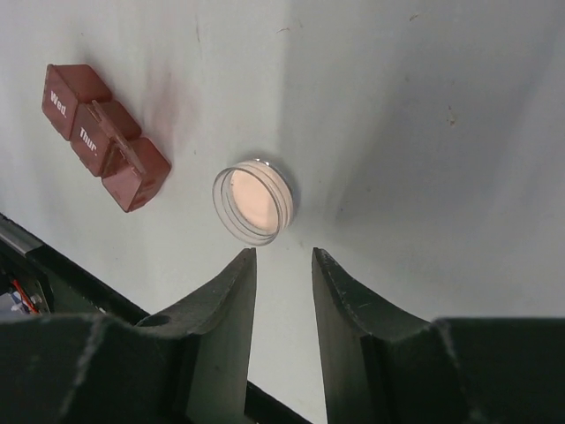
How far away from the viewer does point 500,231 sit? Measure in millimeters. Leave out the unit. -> 120
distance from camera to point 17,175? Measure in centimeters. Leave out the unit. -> 33.2
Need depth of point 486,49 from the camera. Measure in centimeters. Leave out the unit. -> 10.2
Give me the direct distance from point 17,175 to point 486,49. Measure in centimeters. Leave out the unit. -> 39.6
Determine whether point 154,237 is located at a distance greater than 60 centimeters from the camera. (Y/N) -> N
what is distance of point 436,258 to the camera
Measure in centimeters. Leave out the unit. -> 13.7
